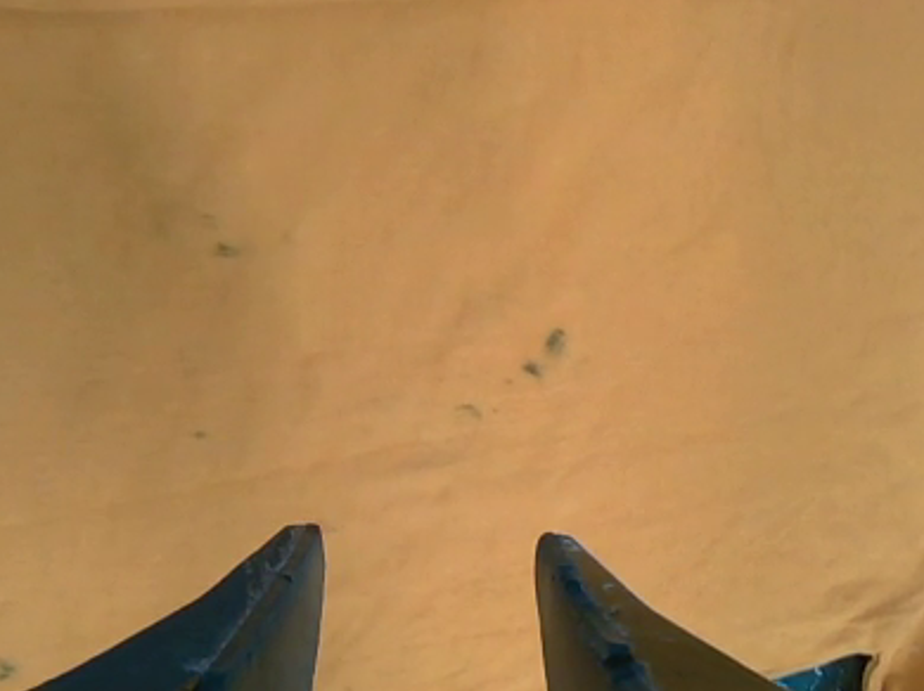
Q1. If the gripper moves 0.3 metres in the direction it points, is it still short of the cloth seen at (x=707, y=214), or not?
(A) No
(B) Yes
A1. A

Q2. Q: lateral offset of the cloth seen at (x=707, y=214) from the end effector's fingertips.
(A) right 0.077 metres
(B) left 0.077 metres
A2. A

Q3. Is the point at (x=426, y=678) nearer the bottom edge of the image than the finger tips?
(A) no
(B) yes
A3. B

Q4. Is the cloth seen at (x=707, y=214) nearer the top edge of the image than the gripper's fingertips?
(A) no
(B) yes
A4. B

